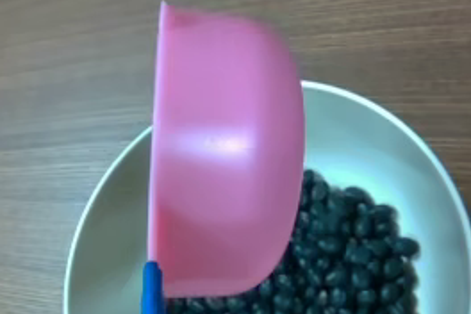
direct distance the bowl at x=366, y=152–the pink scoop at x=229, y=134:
0.14 meters.
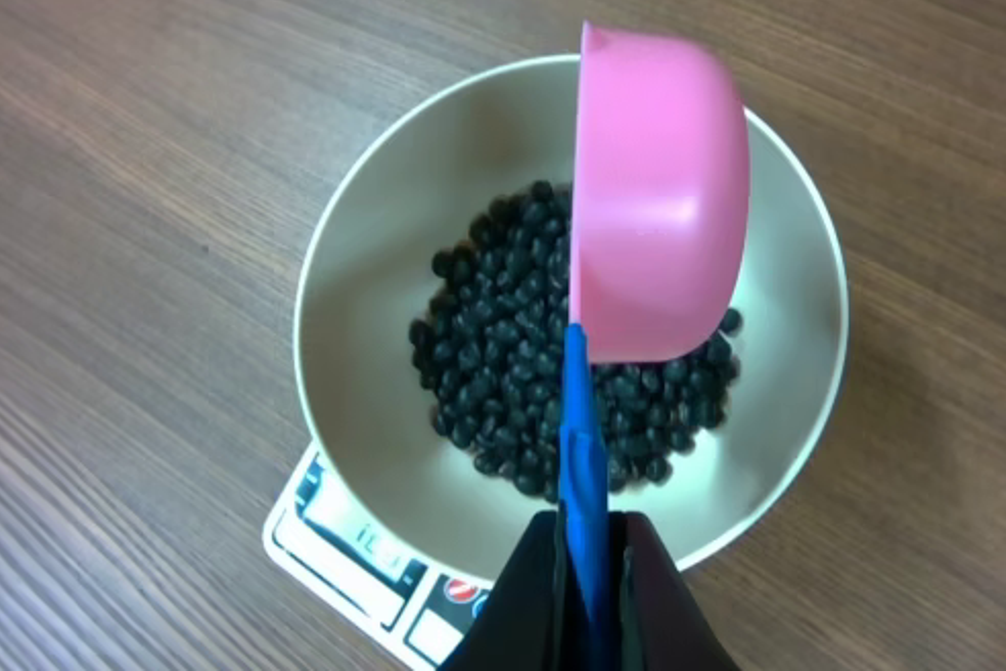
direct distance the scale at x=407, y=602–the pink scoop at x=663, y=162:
0.22 meters.
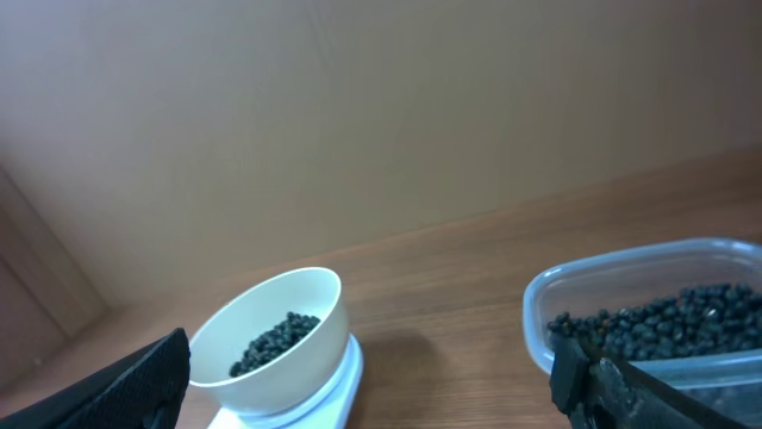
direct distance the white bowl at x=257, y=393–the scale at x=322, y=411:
0.07 meters.
